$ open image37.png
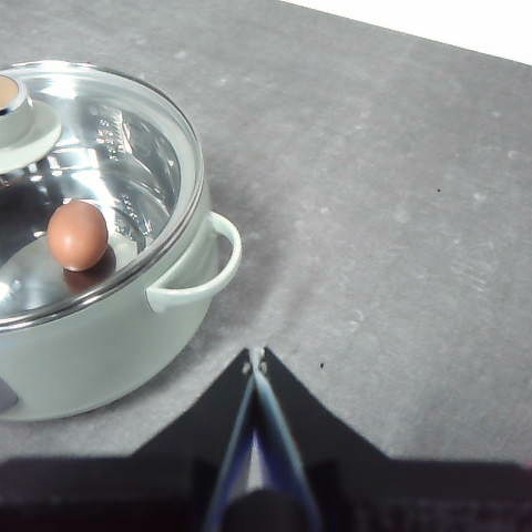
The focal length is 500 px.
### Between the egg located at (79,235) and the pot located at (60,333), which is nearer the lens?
pot

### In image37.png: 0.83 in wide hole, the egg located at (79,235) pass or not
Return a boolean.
False

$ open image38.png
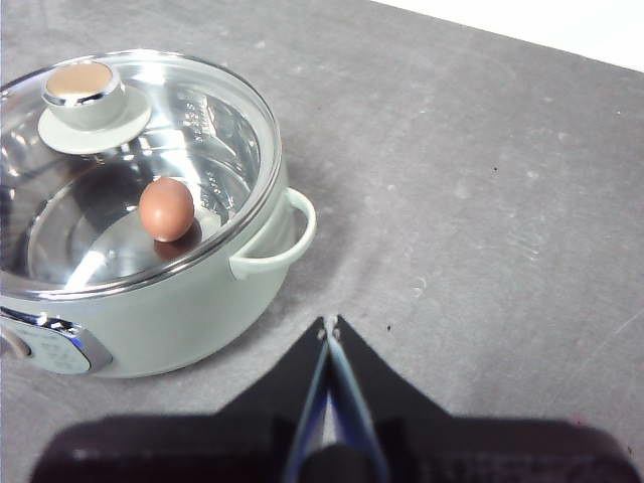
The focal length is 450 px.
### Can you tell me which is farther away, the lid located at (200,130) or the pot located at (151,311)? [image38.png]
lid

